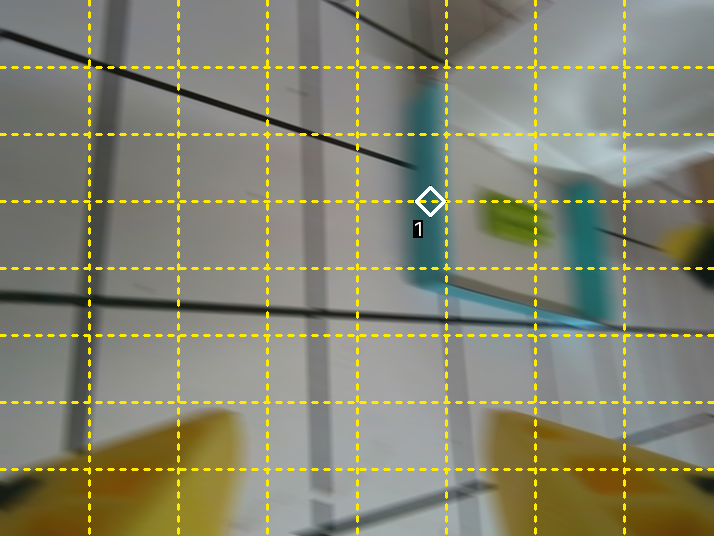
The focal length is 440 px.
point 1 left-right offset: Right 43 mm.
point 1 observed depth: 268 mm.
